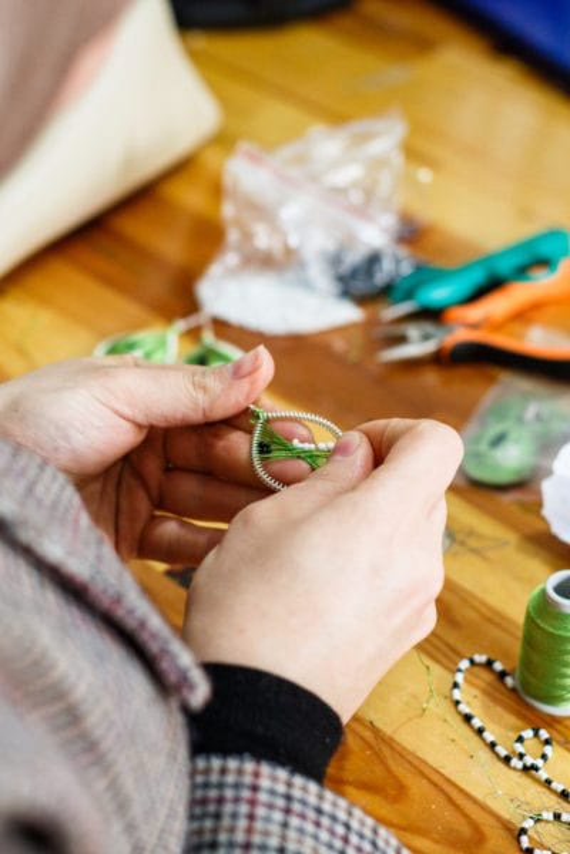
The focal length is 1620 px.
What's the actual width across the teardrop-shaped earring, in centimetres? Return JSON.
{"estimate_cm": 4.4}
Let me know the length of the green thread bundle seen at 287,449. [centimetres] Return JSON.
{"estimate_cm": 3.9}
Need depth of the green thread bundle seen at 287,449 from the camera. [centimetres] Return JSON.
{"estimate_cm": 90.6}
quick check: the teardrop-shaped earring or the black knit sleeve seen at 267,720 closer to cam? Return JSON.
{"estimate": "black knit sleeve"}
